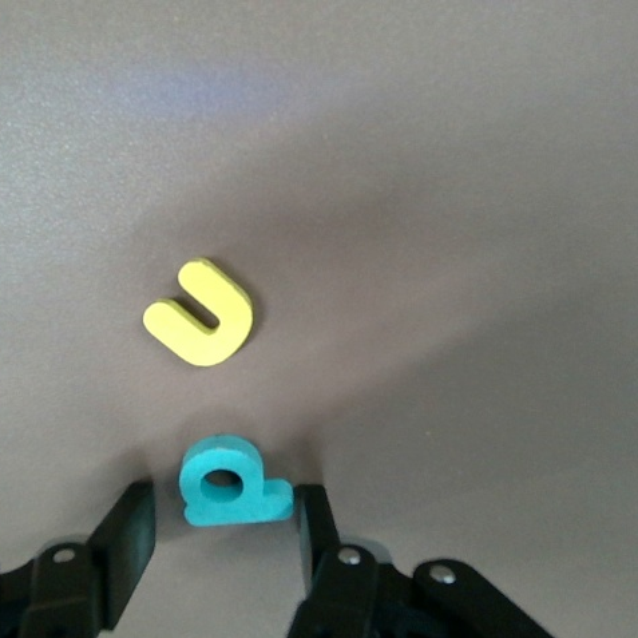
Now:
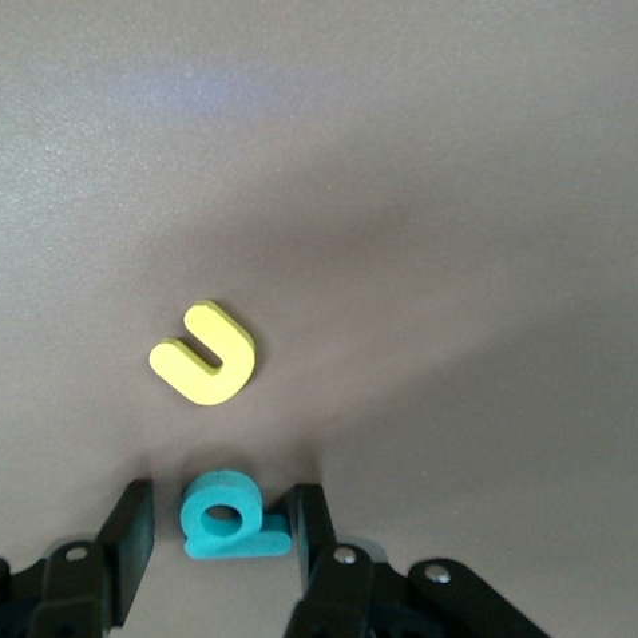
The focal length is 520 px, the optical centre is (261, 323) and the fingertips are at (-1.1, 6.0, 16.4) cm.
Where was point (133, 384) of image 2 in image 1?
[127, 348]
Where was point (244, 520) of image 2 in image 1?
[244, 486]
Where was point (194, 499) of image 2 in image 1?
[193, 464]
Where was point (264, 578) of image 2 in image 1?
[266, 544]
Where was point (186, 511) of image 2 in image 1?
[185, 477]
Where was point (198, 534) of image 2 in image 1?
[198, 500]
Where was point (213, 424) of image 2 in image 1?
[211, 387]
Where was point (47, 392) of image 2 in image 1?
[38, 358]
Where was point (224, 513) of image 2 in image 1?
[225, 478]
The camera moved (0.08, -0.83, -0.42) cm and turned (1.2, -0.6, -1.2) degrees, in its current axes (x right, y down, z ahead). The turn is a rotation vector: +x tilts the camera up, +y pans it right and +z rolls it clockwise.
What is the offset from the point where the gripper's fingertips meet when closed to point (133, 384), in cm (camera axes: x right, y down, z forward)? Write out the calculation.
Same point in image 1: (127, 348)
Lens distortion: small
Corrected for the turn = (127, 348) rotated by (-1.2, 0.6, 1.2) degrees = (132, 356)
Shift in y = 356 − 384 = -28 px
Pixels from centre = 356 − 323 = 33 px
Depth = (focal length × move down − pixels from centre × move ahead) ÷ shift = (520 × (-0.83) − 33 × (-0.42)) ÷ (-28) = (-431.6 − (-13.86)) ÷ (-28) = -417.74 ÷ (-28) = 14.9 cm
Right of the camera = (x − centre x) × depth ÷ focal length = (133 − 261) × 14.9 ÷ 520 = -3.7 cm
Down from the camera = (y − centre y) × depth ÷ focal length = (384 − 323) × 14.9 ÷ 520 = 1.7 cm
Offset = (right, down, depth) − fingertips = (-3.7, 1.7, 14.9) − (-1.1, 6.0, 16.4) = (-2.6, -4.3, -1.5) cm
Between the fingers? no
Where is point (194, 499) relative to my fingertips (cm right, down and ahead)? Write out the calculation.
Same point in image 1: (193, 464)
Lens distortion: small
Corrected for the turn = (193, 464) rotated by (-1.2, 0.6, 1.2) degrees = (195, 474)
Shift in y = 474 − 499 = -25 px
Pixels from centre = 474 − 323 = 151 px
Depth = (focal length × move down − pixels from centre × move ahead) ÷ shift = (520 × (-0.83) − 151 × (-0.42)) ÷ (-25) = (-431.6 − (-63.42)) ÷ (-25) = -368.18 ÷ (-25) = 14.7 cm
Right of the camera = (x − centre x) × depth ÷ focal length = (194 − 261) × 14.7 ÷ 520 = -1.9 cm
Down from the camera = (y − centre y) × depth ÷ focal length = (499 − 323) × 14.7 ÷ 520 = 5.0 cm
Offset = (right, down, depth) − fingertips = (-1.9, 5.0, 14.7) − (-1.1, 6.0, 16.4) = (-0.8, -1.0, -1.7) cm
Between the fingers? maybe
